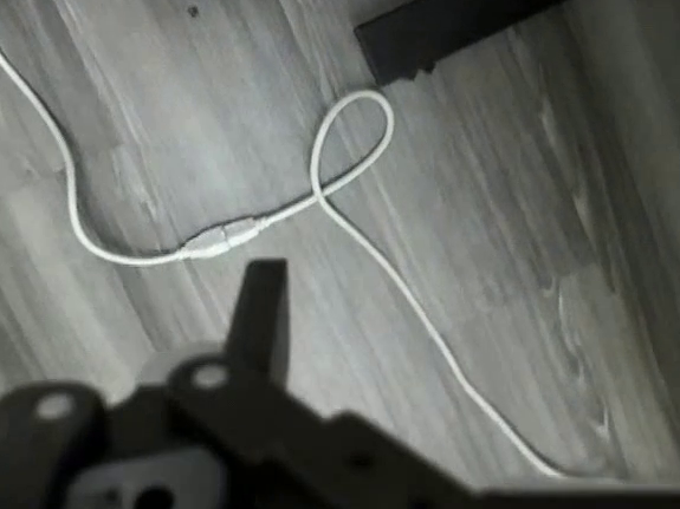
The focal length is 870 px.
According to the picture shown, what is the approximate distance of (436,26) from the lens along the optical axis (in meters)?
0.94

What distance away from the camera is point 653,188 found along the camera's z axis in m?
1.02

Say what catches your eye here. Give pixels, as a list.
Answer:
- white cable (66,156)

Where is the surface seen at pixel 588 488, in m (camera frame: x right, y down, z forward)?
(0.028, 0.026, 0.099)

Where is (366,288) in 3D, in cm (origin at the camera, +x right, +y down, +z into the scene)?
(3.1, 4.0, 102.4)

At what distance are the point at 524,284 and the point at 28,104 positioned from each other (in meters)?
0.60

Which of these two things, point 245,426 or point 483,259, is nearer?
point 245,426

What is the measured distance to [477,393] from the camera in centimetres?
106.4

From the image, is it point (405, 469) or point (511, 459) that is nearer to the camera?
point (405, 469)

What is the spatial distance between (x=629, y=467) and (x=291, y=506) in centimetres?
110.2

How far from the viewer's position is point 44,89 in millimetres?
945

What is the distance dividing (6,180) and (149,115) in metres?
0.17

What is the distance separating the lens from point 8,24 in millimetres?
929

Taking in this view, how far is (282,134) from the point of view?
975 mm

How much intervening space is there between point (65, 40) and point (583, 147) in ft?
1.96

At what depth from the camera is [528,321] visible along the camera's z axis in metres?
1.05

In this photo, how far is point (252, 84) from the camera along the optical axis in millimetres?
960

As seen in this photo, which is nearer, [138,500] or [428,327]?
[138,500]
